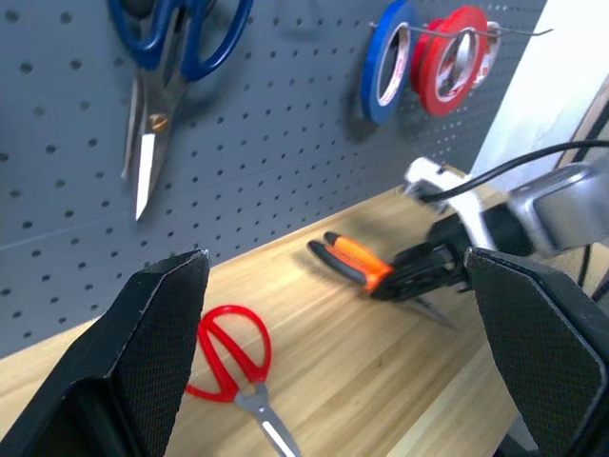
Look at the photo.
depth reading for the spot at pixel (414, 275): 34.5 cm.
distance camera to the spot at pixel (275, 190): 39.4 cm.
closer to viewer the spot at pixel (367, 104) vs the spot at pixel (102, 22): The spot at pixel (102, 22).
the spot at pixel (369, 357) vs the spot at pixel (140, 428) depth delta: 28.3 cm.
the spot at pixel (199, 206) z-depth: 33.5 cm.
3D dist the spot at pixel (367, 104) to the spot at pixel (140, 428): 34.9 cm.
